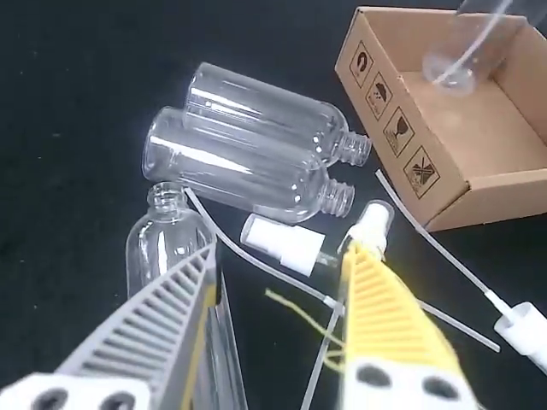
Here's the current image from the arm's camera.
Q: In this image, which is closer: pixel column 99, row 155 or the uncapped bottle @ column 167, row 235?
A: The uncapped bottle @ column 167, row 235 is closest.
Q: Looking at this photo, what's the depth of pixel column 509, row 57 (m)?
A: Somewhere near 0.32 m.
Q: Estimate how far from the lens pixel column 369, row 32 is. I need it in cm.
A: About 26 cm.
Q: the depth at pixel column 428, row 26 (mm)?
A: Approximately 282 mm.
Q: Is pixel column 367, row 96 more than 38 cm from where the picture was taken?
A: No.
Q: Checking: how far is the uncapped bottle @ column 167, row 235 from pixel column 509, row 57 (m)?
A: Around 0.31 m.
